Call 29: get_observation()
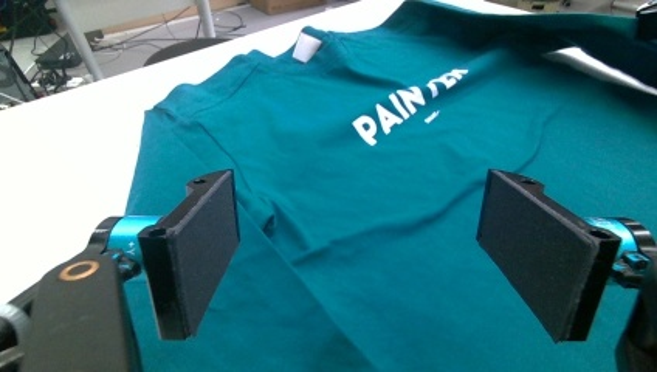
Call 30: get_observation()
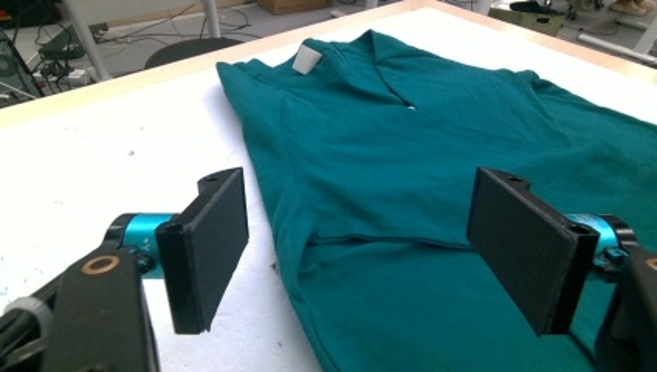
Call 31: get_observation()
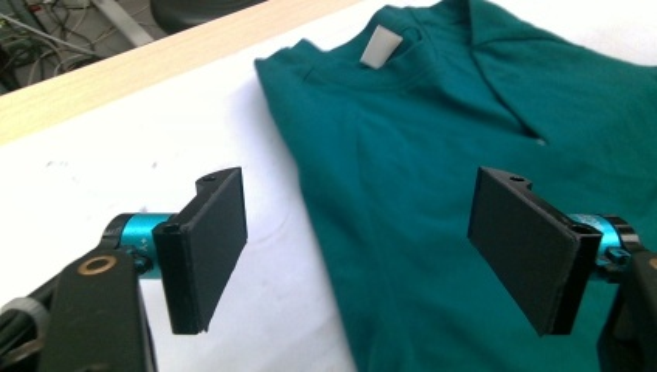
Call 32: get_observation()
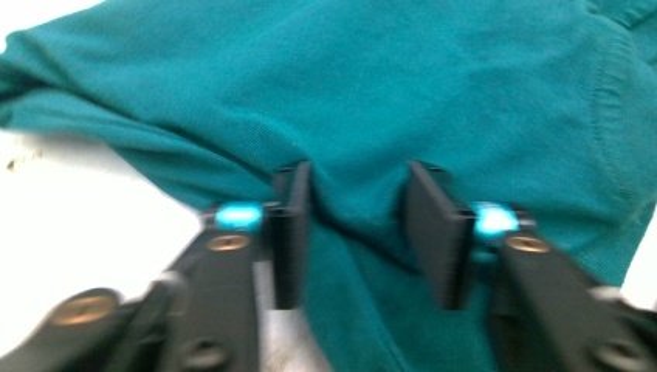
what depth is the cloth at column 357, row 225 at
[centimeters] 9.5
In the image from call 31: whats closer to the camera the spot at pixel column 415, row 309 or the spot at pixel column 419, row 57 spot at pixel column 415, row 309
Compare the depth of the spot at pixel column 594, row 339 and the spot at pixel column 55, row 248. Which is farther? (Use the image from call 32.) spot at pixel column 55, row 248
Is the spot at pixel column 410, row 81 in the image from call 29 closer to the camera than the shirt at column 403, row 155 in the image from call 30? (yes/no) No
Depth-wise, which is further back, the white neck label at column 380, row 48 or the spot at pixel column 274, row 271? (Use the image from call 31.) white neck label at column 380, row 48
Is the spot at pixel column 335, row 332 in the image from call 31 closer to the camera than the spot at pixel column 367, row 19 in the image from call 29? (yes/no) Yes
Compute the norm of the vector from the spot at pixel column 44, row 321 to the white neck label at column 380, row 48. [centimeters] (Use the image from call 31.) 23.4
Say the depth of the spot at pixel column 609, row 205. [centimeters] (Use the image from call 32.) 9.8
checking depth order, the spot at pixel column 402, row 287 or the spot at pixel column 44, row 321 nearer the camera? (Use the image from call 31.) spot at pixel column 44, row 321
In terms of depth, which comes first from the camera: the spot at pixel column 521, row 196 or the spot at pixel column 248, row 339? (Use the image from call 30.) spot at pixel column 521, row 196
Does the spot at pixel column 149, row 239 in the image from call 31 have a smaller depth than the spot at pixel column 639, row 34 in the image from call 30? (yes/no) Yes
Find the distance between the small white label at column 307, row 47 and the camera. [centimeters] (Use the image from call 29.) 34.2
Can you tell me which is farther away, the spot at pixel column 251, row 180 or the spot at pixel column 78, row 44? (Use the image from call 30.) spot at pixel column 78, row 44
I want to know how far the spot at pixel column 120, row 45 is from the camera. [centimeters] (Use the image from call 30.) 189.7
